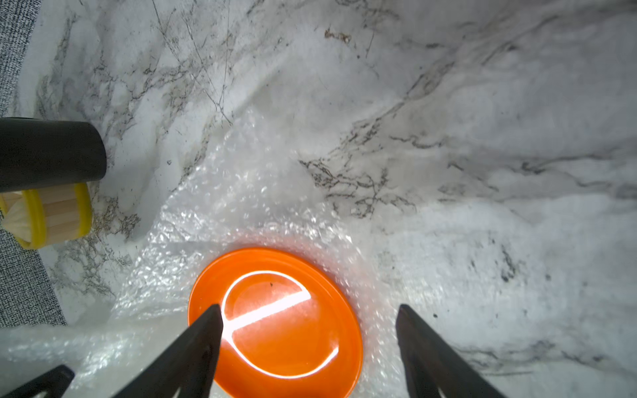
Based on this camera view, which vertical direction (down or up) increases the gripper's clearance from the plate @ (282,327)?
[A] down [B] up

[B] up

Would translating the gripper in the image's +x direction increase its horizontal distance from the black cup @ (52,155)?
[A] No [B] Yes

[B] Yes

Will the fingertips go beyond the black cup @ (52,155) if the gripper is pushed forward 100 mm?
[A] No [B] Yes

[A] No

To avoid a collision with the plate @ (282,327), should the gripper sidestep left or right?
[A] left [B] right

[B] right

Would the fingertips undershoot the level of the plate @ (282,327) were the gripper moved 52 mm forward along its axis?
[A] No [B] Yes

[B] Yes

